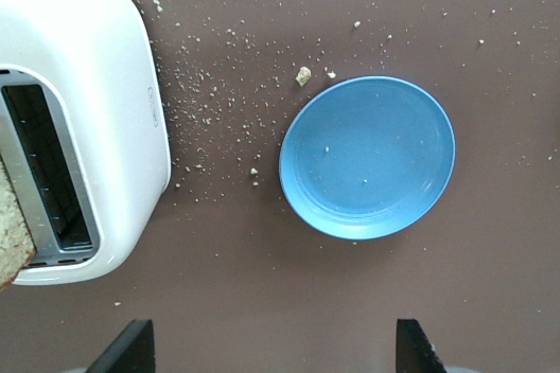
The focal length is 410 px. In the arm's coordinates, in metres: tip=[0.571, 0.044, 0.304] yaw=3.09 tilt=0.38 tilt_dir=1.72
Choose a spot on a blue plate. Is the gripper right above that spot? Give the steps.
Blue plate: pixel (368, 149)
Where the gripper would land: (268, 102)
Offset right in the image ~ 0.111 m
Offset up in the image ~ -0.058 m
Image right, in the arm's axes = (cos(yaw), sin(yaw)) = (cos(3.09), sin(3.09)) = (-0.999, 0.052)
Image up, in the arm's axes = (-sin(yaw), cos(yaw)) = (-0.052, -0.999)
Move = offset right * image right + offset up * image up = 0.111 * (-0.999, 0.052) + (-0.058) * (-0.052, -0.999) = (-0.108, 0.064) m
Target = tip + move = (0.571, 0.044) + (-0.108, 0.064) = (0.463, 0.108) m
Distance to move = sqrt((-0.108)**2 + 0.064**2) = 0.126 m
Lined up (within 0.02 m)? 0.126 >= 0.02, so no
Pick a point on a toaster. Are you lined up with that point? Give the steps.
Toaster: pixel (57, 68)
Where the gripper would land: (268, 102)
Offset right in the image ~ -0.128 m
Offset up in the image ~ 0.076 m
Image right, in the arm's axes = (cos(yaw), sin(yaw)) = (cos(3.09), sin(3.09)) = (-0.999, 0.052)
Image up, in the arm's axes = (-sin(yaw), cos(yaw)) = (-0.052, -0.999)
Move = offset right * image right + offset up * image up = -0.128 * (-0.999, 0.052) + 0.076 * (-0.052, -0.999) = (0.124, -0.083) m
Target = tip + move = (0.571, 0.044) + (0.124, -0.083) = (0.695, -0.039) m
Distance to move = sqrt(0.124**2 + (-0.083)**2) = 0.149 m
Lined up (within 0.02 m)? 0.149 >= 0.02, so no
